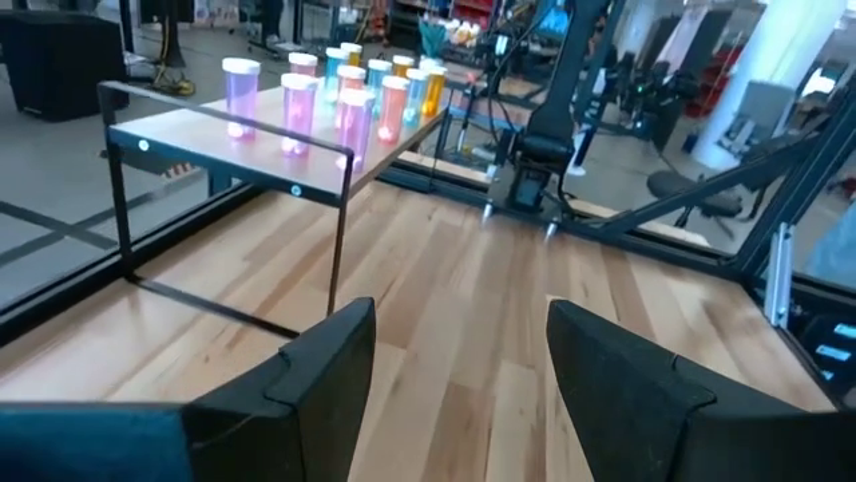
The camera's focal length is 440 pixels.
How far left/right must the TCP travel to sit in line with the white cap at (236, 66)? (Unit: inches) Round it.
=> left by 7
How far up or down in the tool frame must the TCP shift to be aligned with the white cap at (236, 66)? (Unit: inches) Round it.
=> up by 3
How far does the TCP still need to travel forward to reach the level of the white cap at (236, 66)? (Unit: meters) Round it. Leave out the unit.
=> 0.28
